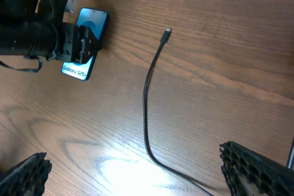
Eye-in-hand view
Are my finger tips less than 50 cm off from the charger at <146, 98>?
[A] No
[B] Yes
[B] Yes
